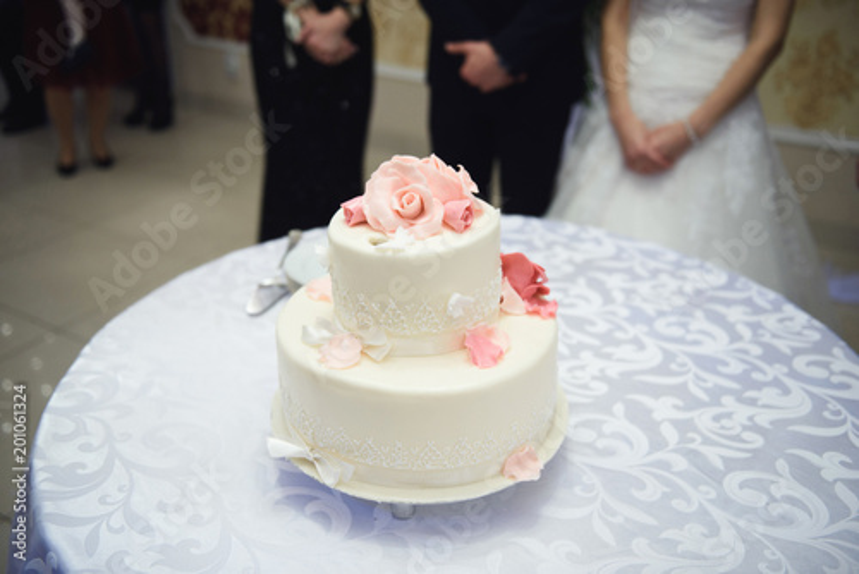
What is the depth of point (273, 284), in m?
1.44
